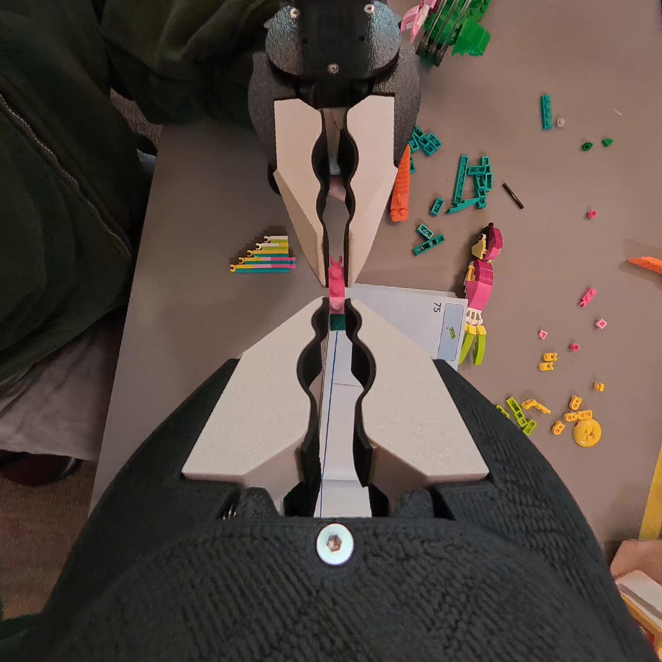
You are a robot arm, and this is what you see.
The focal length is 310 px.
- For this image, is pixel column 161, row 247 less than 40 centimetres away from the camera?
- yes
